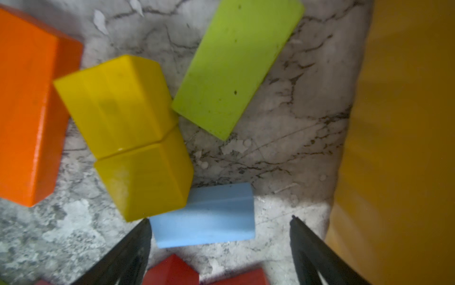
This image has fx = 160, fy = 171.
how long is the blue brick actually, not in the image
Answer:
0.061 m
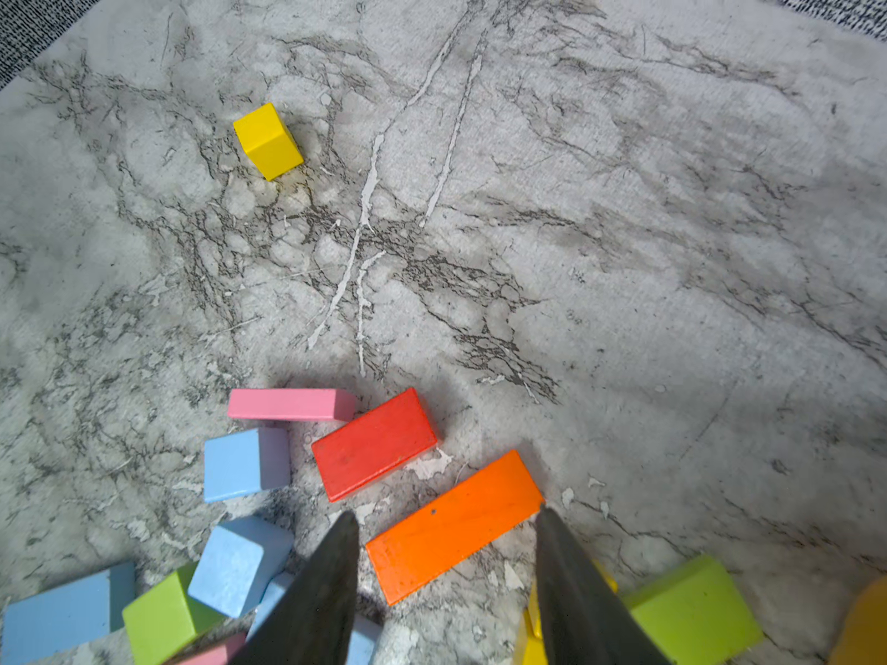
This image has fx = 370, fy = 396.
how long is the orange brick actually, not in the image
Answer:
0.089 m
